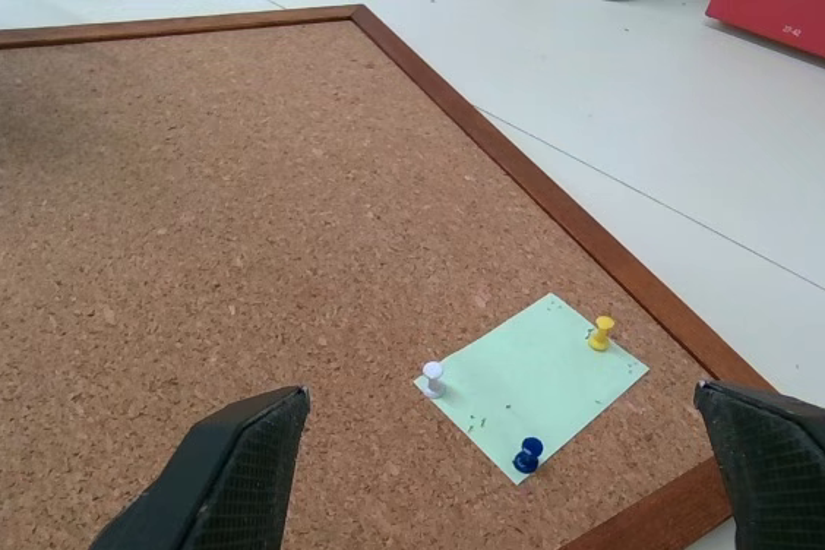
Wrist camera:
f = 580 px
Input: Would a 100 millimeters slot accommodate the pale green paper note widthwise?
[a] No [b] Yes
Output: [b]
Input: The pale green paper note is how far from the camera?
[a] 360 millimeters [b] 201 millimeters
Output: [b]
